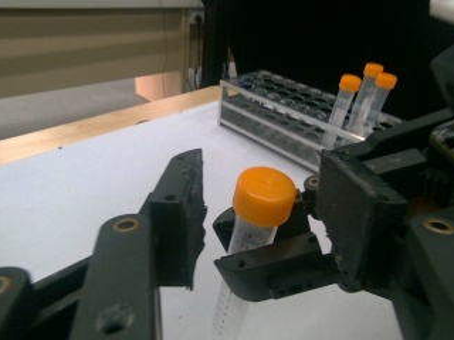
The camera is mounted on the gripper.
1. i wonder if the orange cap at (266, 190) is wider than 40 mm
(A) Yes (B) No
(B) No
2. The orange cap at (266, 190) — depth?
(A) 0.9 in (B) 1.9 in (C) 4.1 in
(C) 4.1 in
